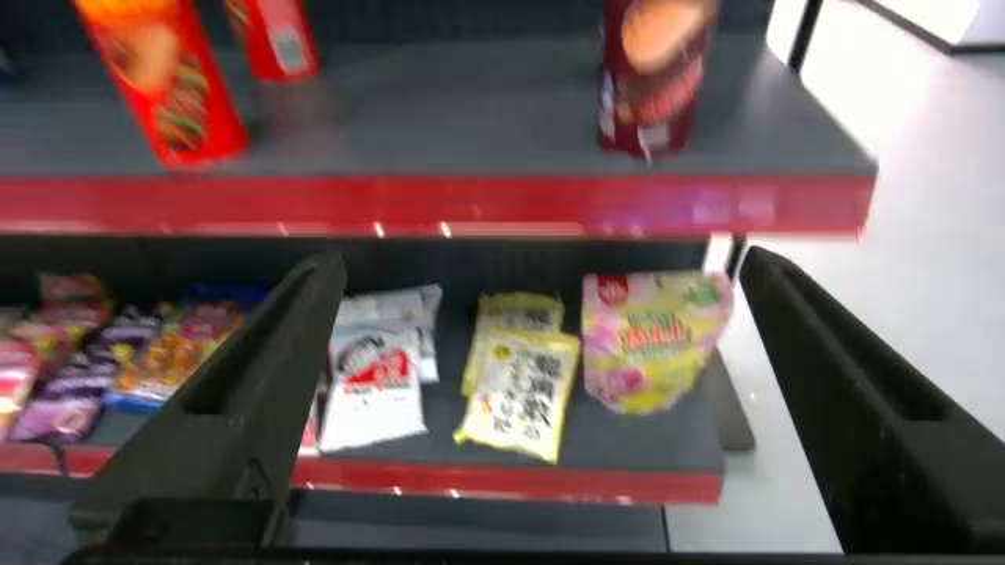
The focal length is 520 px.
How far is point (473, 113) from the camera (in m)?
0.442
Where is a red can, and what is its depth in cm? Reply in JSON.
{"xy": [657, 30], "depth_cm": 30.2}
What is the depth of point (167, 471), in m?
0.066
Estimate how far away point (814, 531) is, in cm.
109.5
